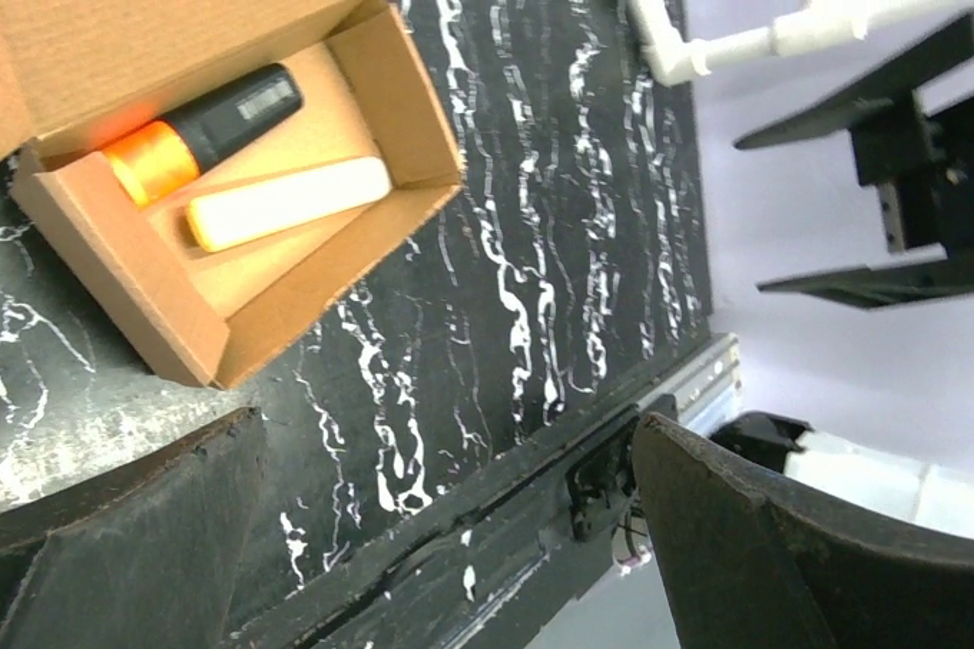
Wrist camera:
From where this photo was taken, how far away is the paper box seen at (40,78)? I need it in m. Just the number.
0.182
Horizontally speaking, is the lid right of the tool tip? Return a boolean.
False
What side-to-side motion aligns the claw with the paper box? I need it in m. Just the number. Positive means right.
-0.121
Estimate the distance between the camera and the lid. I need it in m. Just the number.
0.169
